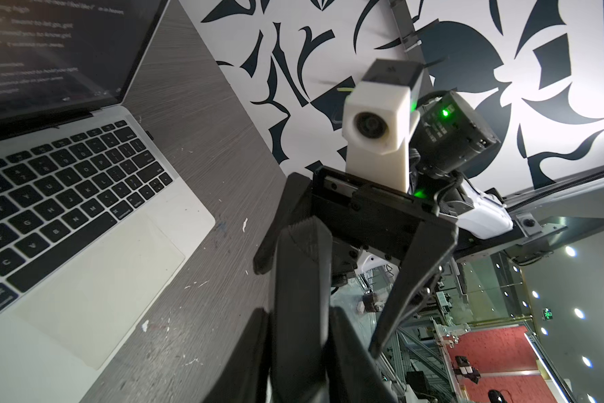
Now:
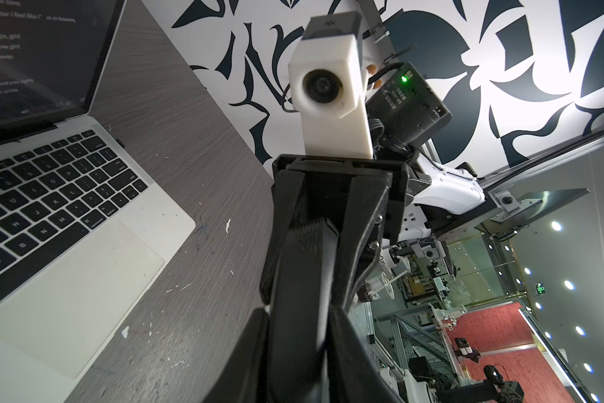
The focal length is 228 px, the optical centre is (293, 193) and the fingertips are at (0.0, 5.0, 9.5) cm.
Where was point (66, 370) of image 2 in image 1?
[89, 360]
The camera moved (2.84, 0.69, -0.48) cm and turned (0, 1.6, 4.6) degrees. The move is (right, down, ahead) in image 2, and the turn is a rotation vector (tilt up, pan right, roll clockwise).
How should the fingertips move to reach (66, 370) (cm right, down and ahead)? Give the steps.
In image 1: (89, 360)
Lens distortion: small
Without the rotation = (89, 360) rotated by (0, -1.6, -4.6) degrees = (92, 381)
Shift in x = 92 - 66 = 26 px
Pixels from centre = 92 - 293 = -201 px
Depth = (focal length * move right - pixels from centre * move ahead) / shift = (228 * 2.84 - (-201) * (-0.48)) / 26 = (647.52 - 96.48) / 26 = 551.04 / 26 = 21.2 cm
Right of the camera ~ -21.3 cm
Down from the camera ~ 15.5 cm
Offset = (right, down, depth) - fingertips = (-21.3, 15.5, 21.2) - (0.0, 5.0, 9.5) = (-21.3, 10.5, 11.7) cm
Would closing now pinch that exact spot? no
